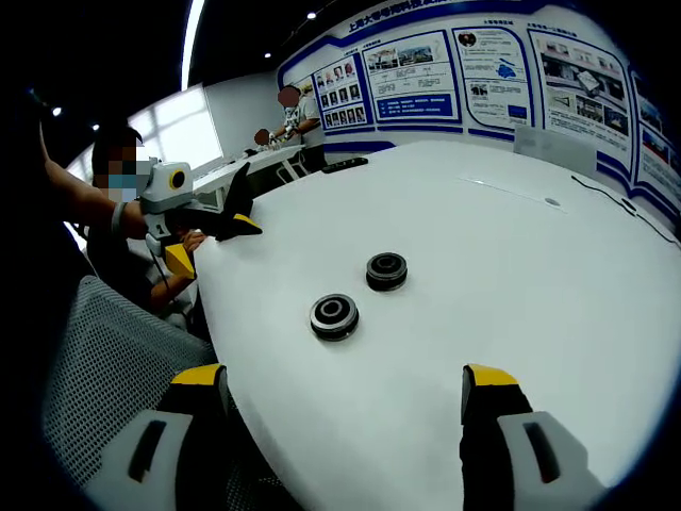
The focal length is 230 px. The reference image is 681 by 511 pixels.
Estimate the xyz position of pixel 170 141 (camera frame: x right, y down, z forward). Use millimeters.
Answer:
(-3312, -2308, 2834)

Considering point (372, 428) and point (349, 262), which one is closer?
point (372, 428)

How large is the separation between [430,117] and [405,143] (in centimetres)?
51.8

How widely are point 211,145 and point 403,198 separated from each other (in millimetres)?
4601

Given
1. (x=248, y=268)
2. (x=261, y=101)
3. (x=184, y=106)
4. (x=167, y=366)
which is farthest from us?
(x=261, y=101)

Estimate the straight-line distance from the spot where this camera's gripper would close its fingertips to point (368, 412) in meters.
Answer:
0.044

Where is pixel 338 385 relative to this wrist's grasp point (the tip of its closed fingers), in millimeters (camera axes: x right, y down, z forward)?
(-9, 31, 26)

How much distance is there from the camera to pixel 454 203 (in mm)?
358

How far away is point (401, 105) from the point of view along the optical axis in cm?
211.9

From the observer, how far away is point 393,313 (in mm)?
200

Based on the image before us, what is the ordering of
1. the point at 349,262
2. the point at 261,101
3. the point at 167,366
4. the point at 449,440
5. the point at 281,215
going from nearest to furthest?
the point at 449,440
the point at 167,366
the point at 349,262
the point at 281,215
the point at 261,101

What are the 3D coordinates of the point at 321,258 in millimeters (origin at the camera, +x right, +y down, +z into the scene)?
(-30, -6, 293)

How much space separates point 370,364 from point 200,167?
4744 millimetres

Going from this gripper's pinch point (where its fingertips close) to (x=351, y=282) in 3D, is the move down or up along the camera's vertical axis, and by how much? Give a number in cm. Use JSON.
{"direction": "up", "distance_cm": 4.0}

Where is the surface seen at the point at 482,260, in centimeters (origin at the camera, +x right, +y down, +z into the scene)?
(16.2, -0.3, 23.1)

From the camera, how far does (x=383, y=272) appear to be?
0.724ft

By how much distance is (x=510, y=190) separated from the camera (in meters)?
0.382

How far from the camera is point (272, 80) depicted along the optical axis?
349.3 centimetres

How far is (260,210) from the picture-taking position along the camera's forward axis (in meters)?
0.513

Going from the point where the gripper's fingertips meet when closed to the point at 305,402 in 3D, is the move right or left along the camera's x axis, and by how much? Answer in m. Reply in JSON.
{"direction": "left", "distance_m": 0.033}

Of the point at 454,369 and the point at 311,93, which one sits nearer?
the point at 454,369

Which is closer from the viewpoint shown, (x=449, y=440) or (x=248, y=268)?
(x=449, y=440)

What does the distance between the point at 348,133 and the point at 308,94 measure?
1.261 m

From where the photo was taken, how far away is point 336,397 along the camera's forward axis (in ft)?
0.473

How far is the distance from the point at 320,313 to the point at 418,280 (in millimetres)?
108

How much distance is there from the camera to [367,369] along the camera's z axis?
0.159m

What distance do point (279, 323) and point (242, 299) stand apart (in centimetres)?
7.4
